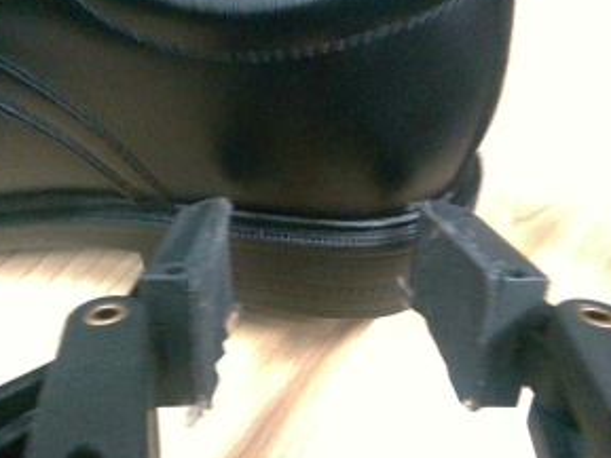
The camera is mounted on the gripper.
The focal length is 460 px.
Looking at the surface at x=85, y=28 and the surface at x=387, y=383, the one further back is the surface at x=387, y=383.
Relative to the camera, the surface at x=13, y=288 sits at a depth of 6.0 in.
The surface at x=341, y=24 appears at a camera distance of 3.3 in.
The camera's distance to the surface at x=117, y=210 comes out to 4.1 in.
